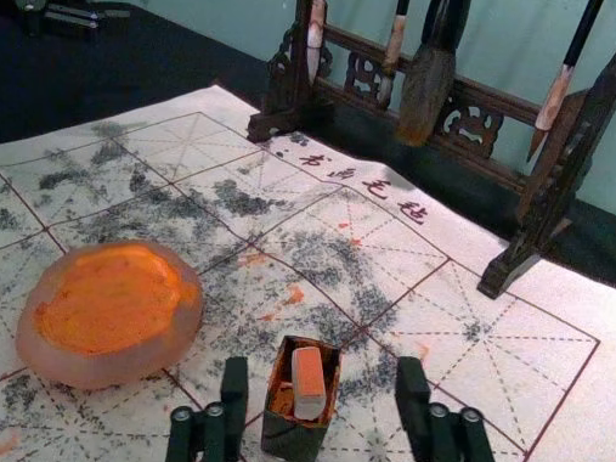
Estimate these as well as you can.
**what depth is the orange-ended block at 306,386 at
Give it in cm.**
The image puts the orange-ended block at 306,386 at a depth of 16.8 cm.

**The point at 199,84 and the orange-ended block at 306,386: distance? Give it in cm.**
Measured point to point, the point at 199,84 and the orange-ended block at 306,386 are 45.7 cm apart.

**the depth at the point at 111,89? Give it in cm.**
From the viewpoint of this photo, the point at 111,89 is 51.3 cm away.

**What is the depth value of the point at 199,84? Give it in cm.**
In camera coordinates, the point at 199,84 has a depth of 54.7 cm.

**How far back from the lens is the point at 502,389? Give it in cm.**
The estimated depth of the point at 502,389 from the camera is 25.3 cm.

**Report the depth value at the point at 22,133. Give it in cm.**
The camera's distance to the point at 22,133 comes out to 42.2 cm.

